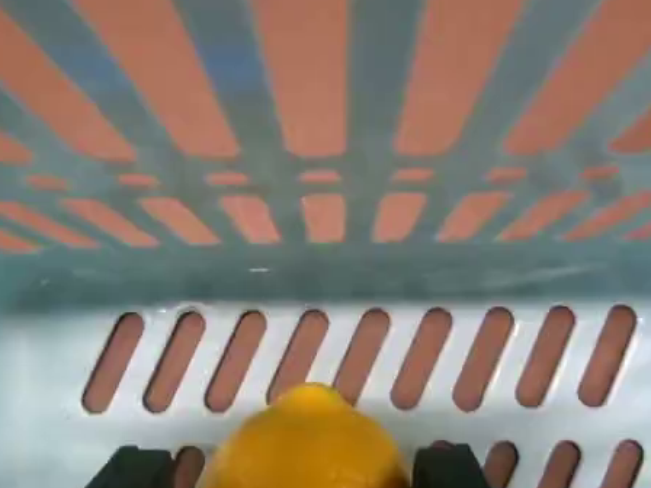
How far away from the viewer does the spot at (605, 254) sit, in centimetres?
19.0 cm
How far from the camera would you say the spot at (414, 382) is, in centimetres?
19.4 cm
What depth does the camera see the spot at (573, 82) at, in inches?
3.2 in
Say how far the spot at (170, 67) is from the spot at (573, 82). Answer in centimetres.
5.6 cm
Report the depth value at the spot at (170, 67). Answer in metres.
0.077 m
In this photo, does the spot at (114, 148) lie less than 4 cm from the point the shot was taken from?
No
